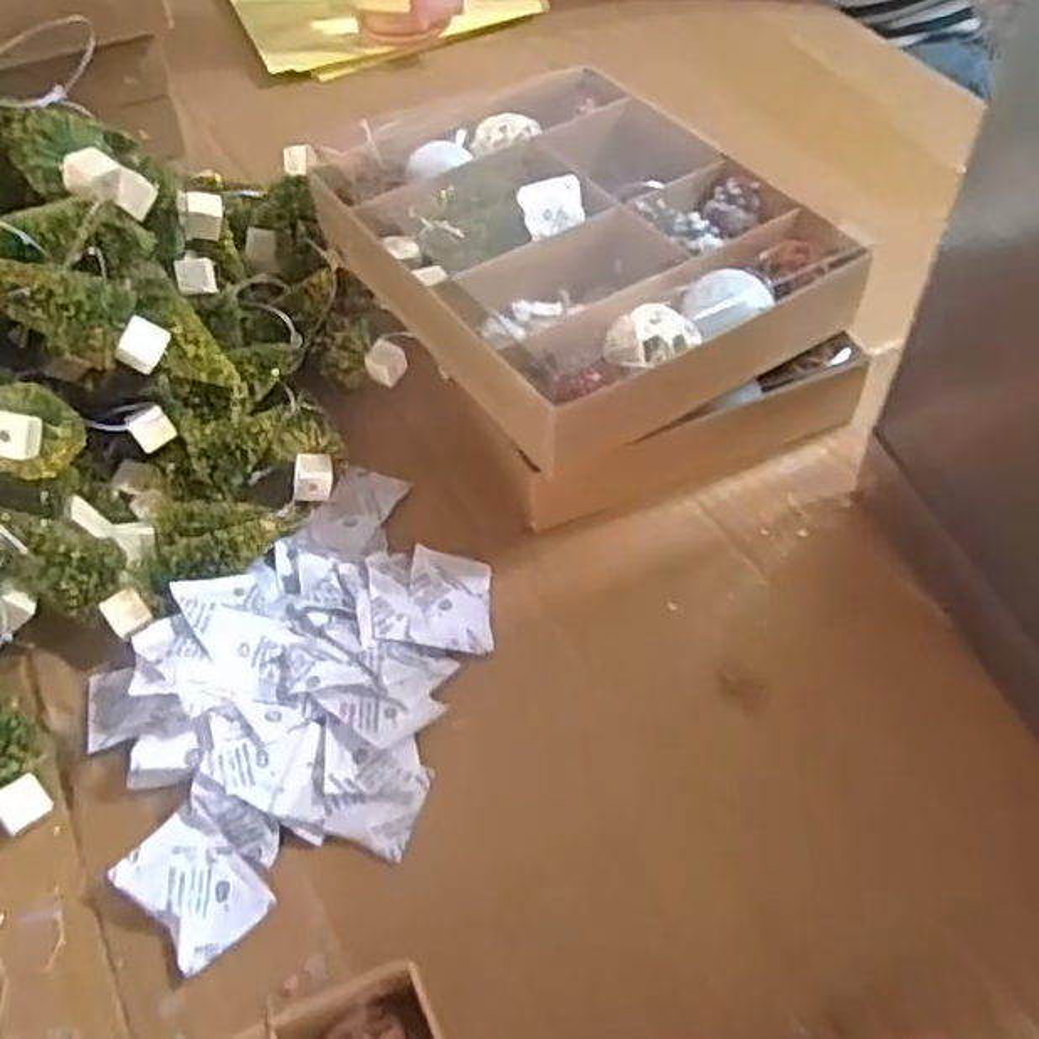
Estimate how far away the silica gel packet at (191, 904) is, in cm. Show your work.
Endpoints: (146, 838), (237, 943)
Actual size ≈ 4.7 cm
Apparent size = √((237 - 146)² + (943 - 838)²) = 139 px
Focal length ≈ 960 px
Distance from the camera = focal length · actual size / apparent size = 960 · 4.7 / 139 = 32.5 cm
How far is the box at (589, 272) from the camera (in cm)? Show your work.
Endpoints: (312, 173), (849, 352)
Actual size ≈ 25.9 cm
Apparent size = √((849 - 312)² + (352 - 173)²) = 566 px
Distance from the camera = focal length · actual size / apparent size = 960 · 25.9 / 566 = 43.9 cm
